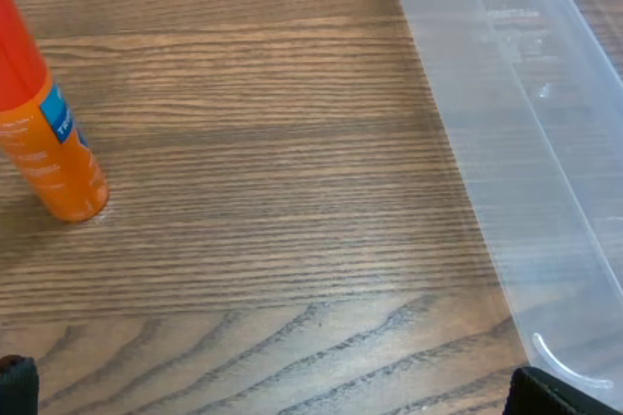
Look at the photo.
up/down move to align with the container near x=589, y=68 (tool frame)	up: 0.027 m
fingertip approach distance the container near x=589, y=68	0.197 m
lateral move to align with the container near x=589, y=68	right: 0.171 m
